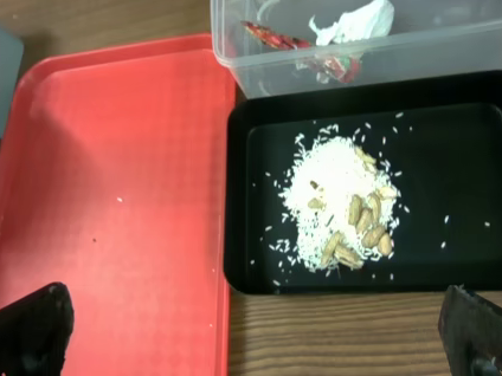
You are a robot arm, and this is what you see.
> How much more must the gripper move forward for its fingers to be level with the large red serving tray located at x=102, y=221?
A: 16.4 in
B: 10.9 in
B: 10.9 in
> Compute the distance along the gripper's forward axis from the finger tips to the black tray located at x=470, y=156.
A: 25.0 in
B: 15.8 in
C: 39.6 in
D: 10.0 in
D: 10.0 in
> The black tray located at x=470, y=156: left or right of the hand?
A: right
B: left
A: right
> Could you work out how far sideways the hand needs to shift to line up with the large red serving tray located at x=102, y=221?
A: left 6.6 in
B: right 6.6 in
A: left 6.6 in
